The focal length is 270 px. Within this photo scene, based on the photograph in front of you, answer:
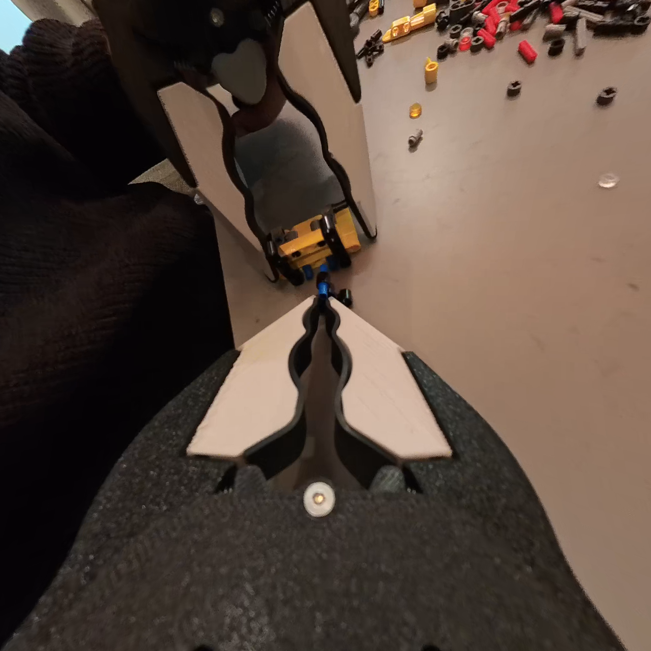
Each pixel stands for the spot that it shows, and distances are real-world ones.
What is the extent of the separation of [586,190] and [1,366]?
293 mm

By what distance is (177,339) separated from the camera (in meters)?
0.20

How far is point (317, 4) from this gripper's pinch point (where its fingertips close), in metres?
0.13

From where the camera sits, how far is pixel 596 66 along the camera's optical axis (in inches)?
6.05

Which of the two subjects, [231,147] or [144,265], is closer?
[231,147]

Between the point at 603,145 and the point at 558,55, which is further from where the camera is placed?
the point at 558,55

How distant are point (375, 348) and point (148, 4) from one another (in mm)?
163

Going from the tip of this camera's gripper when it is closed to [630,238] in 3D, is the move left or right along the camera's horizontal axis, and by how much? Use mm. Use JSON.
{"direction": "right", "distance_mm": 140}

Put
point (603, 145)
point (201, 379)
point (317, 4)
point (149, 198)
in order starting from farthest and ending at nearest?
point (149, 198) > point (603, 145) > point (317, 4) > point (201, 379)

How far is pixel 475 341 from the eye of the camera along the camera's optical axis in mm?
135

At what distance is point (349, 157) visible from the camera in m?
0.14

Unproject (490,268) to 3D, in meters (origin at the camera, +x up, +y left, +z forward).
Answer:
(0.030, -0.086, 0.142)

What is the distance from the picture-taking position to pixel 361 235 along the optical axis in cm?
17.2

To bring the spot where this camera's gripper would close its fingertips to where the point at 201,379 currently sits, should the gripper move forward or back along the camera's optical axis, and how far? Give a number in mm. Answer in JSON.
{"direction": "back", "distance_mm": 69}

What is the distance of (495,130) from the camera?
163 mm

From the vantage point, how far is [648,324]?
0.12 m

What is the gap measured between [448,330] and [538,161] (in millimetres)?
107

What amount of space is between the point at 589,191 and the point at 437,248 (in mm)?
75

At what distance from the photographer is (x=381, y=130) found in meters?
0.19

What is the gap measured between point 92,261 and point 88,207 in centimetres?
6.8

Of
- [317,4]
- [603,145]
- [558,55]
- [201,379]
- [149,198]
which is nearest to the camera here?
[201,379]

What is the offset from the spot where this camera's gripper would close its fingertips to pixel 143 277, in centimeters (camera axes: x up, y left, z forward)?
(1.9, 12.4, 3.4)

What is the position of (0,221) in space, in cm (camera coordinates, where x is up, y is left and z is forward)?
(6.2, 19.4, 16.2)

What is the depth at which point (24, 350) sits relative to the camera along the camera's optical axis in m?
0.13

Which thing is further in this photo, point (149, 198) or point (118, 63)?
point (149, 198)

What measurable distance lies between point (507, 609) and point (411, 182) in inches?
7.40

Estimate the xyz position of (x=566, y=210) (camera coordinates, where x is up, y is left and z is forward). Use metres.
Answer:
(0.058, -0.122, 0.138)
